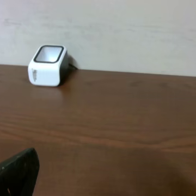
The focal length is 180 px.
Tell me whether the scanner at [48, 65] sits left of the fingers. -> yes
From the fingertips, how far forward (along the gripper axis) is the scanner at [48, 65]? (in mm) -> Along the gripper's pointing direction, the scanner at [48, 65] lies ahead of the fingertips by 390 millimetres.
